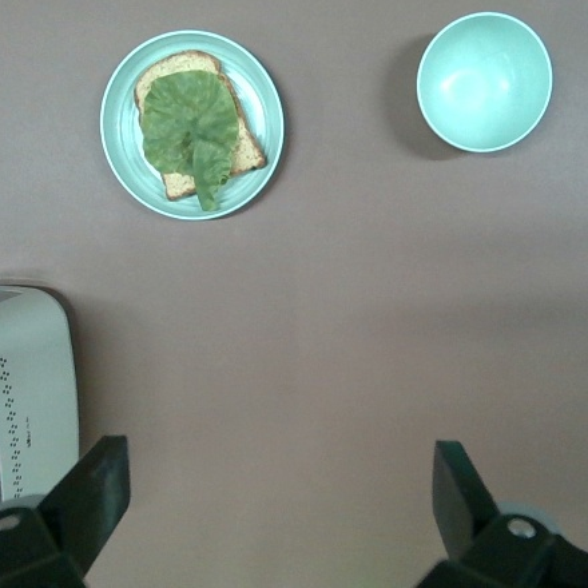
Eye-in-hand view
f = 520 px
Operator: Looking at the green bowl, how wide is it?
1. 5.2 inches
2. 7.4 inches
Robot: 1.
